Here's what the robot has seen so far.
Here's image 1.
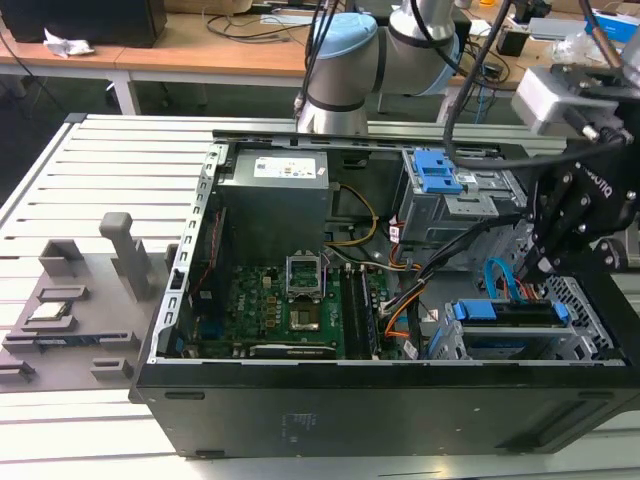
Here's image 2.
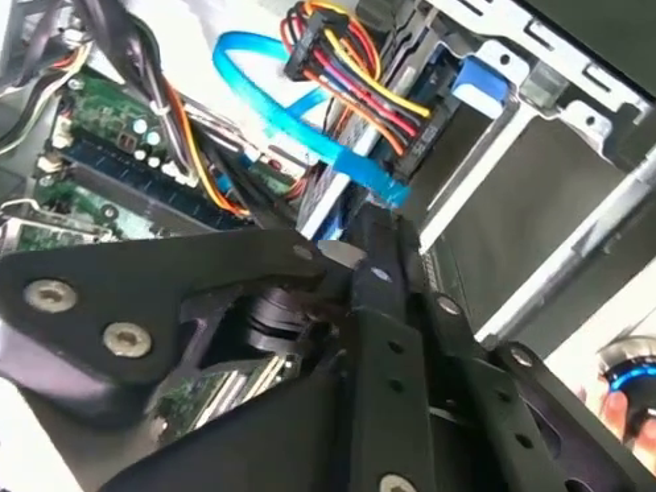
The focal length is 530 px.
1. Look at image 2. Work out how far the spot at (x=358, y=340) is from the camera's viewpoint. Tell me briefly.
Approximately 8.7 cm.
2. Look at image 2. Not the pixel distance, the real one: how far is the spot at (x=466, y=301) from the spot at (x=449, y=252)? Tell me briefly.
Somewhere around 5.4 cm.
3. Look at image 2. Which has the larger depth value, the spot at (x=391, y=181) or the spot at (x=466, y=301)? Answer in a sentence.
The farther one is the spot at (x=466, y=301).
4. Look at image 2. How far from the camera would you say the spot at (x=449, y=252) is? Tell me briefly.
32.6 cm.
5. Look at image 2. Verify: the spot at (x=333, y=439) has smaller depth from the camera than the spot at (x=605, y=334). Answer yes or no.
yes
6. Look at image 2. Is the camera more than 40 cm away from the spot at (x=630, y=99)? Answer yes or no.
no
